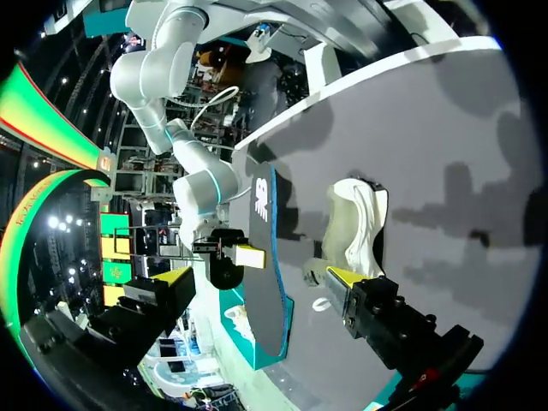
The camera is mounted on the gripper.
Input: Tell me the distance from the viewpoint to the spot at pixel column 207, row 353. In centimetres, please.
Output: 383.1
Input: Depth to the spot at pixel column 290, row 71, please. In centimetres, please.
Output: 162.4
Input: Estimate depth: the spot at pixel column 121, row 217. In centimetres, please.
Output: 471.0
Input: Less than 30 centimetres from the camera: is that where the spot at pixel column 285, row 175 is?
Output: no
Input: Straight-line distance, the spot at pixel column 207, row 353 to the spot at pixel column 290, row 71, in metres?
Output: 6.638
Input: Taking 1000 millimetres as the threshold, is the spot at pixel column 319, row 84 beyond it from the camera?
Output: no
